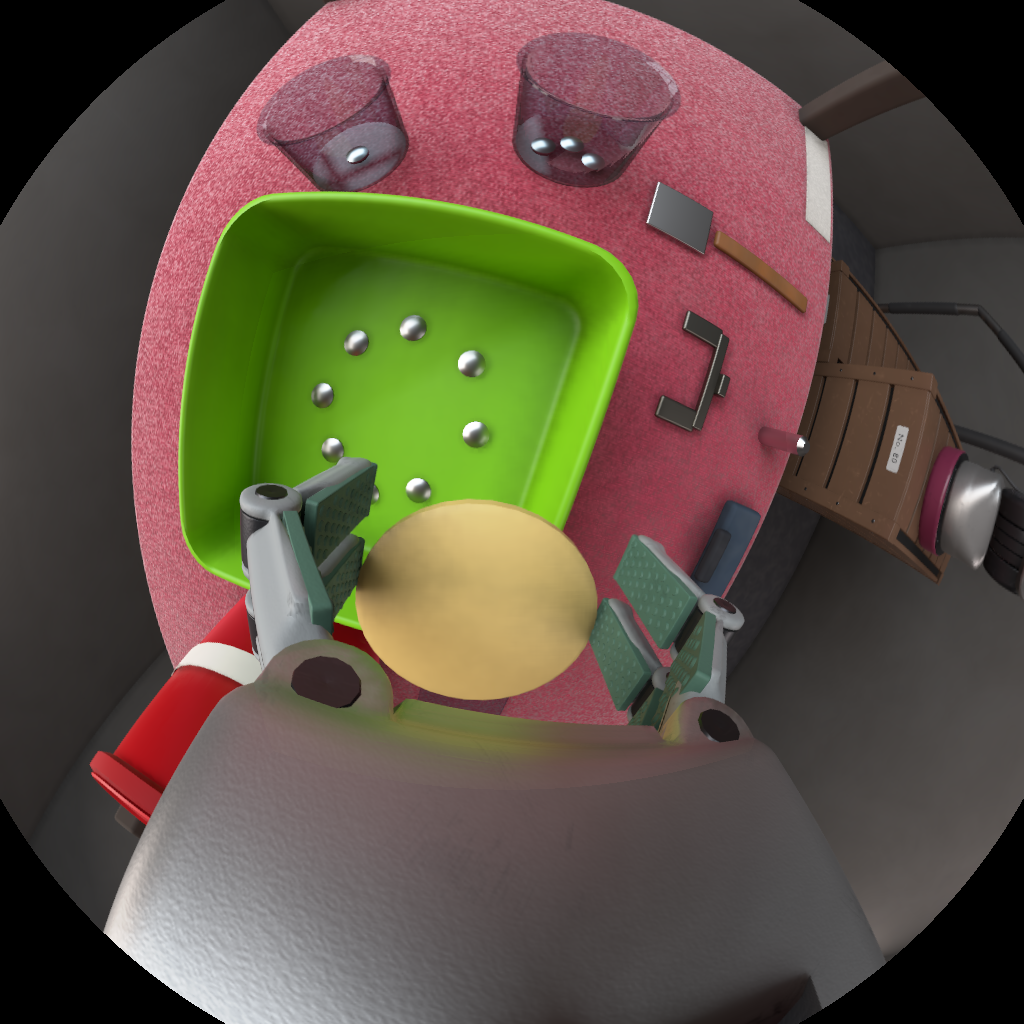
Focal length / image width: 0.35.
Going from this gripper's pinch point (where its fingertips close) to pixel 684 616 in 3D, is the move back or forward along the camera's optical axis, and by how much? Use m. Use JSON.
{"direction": "back", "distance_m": 0.035}

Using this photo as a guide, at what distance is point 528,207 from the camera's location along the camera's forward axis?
0.739 ft

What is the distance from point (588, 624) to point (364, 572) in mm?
92

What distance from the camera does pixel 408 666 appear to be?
0.142 m

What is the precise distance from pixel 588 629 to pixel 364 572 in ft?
0.305

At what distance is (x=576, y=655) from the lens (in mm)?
145

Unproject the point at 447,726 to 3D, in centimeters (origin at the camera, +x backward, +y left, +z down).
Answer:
(-3.6, 0.8, 2.6)

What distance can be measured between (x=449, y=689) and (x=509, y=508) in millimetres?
92

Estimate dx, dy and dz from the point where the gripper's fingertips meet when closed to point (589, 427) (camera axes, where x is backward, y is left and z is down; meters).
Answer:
(-0.062, -0.050, -0.067)

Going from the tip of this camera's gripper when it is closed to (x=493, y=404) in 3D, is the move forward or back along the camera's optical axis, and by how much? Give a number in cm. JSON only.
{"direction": "forward", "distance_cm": 15.1}

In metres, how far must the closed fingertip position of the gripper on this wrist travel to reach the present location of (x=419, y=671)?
0.063

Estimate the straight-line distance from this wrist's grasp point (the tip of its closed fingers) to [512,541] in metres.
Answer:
0.013

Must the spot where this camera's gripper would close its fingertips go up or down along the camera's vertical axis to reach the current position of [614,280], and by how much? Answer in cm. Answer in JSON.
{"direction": "up", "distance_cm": 15.3}

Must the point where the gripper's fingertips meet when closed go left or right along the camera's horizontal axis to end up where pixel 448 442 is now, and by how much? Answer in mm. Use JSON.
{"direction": "left", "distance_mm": 46}

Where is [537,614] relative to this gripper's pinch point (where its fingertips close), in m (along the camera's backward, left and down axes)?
(-0.008, -0.017, 0.020)

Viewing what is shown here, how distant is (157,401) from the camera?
0.247 m

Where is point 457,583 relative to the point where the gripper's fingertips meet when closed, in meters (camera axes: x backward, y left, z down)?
(-0.001, 0.013, 0.006)

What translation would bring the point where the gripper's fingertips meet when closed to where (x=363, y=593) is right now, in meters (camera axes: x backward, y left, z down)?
(-0.001, 0.051, 0.012)

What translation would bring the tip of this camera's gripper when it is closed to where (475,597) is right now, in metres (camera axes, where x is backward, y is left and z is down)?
(-0.003, 0.007, 0.012)

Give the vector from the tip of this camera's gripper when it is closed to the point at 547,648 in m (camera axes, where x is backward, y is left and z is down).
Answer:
(-0.014, -0.022, 0.037)
